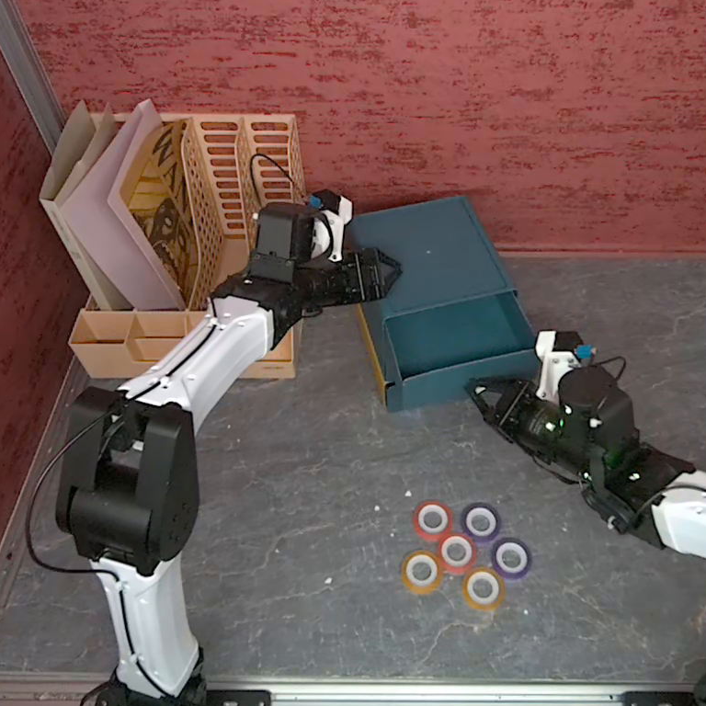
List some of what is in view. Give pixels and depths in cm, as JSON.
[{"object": "orange tape roll", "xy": [483, 588], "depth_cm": 86.0}, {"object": "pink folder", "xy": [129, 280], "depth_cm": 99.8}]
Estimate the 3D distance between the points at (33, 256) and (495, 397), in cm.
73.6
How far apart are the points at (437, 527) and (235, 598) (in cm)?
27.6
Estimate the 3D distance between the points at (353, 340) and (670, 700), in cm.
66.0
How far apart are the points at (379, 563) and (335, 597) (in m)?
0.070
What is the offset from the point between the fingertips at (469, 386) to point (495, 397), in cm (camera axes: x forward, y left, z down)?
-2.9, -2.9, 1.0
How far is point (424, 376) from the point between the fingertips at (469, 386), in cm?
6.7
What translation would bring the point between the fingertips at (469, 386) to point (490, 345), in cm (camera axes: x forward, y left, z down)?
8.1, -3.7, -4.9
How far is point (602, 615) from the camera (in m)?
0.839
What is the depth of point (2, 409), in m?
0.935
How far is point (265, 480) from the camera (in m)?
0.948
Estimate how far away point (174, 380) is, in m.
0.553
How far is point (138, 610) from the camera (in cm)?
57.0
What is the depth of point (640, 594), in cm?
86.3
